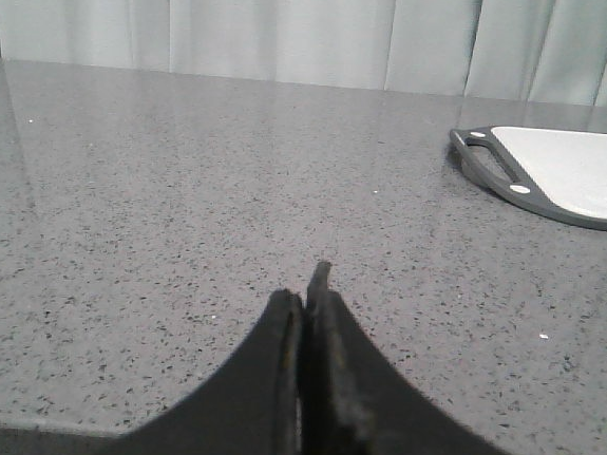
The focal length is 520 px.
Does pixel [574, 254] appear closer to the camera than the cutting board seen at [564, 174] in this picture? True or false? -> true
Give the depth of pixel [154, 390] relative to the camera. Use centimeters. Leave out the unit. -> 20.7
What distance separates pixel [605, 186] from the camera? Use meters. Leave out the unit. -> 0.422
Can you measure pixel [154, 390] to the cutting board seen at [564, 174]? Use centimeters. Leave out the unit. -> 38.2
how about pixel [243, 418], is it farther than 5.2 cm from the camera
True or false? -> true
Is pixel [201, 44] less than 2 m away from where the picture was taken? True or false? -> true
